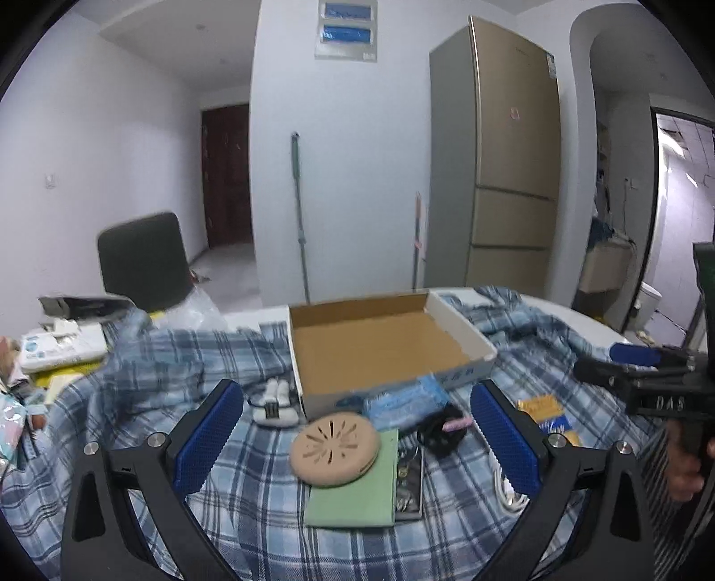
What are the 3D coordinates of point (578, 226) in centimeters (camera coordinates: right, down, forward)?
(130.4, -44.1, 118.4)

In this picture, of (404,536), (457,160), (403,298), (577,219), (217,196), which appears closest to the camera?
(404,536)

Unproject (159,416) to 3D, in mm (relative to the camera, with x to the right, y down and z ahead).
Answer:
(-215, 125, 222)

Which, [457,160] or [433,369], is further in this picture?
[457,160]

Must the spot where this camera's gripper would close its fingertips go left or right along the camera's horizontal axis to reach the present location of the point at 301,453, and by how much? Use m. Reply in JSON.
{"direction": "left", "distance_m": 0.048}

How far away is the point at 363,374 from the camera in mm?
330

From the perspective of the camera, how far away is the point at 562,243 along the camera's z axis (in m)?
1.25

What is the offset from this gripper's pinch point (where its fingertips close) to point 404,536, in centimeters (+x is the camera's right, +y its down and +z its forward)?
(3.6, 14.5, 2.0)

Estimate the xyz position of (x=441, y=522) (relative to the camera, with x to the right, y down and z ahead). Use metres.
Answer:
(0.066, 0.173, 0.156)

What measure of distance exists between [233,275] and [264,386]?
2751mm

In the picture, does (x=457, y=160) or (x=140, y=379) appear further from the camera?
(x=457, y=160)

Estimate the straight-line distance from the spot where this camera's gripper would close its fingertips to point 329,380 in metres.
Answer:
0.20

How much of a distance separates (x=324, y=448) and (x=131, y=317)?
1.281 ft

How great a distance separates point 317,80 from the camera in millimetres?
1040

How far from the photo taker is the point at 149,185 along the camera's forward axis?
75.44 inches

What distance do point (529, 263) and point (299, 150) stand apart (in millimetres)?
1259

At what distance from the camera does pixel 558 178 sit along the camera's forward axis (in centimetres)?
96.4

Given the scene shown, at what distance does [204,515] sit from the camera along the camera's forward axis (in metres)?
0.14

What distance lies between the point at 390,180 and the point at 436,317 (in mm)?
1120

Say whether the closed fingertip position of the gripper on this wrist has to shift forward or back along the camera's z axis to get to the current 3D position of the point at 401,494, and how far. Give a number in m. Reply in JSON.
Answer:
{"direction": "forward", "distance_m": 0.039}

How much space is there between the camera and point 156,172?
6.564ft

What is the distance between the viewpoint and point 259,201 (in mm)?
1262

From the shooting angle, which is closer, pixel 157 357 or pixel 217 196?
pixel 157 357

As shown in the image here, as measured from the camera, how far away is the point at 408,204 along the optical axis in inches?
55.72

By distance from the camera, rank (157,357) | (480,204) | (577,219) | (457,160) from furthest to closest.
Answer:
1. (577,219)
2. (457,160)
3. (480,204)
4. (157,357)

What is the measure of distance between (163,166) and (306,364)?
3093mm

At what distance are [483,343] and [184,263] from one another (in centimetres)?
107.2
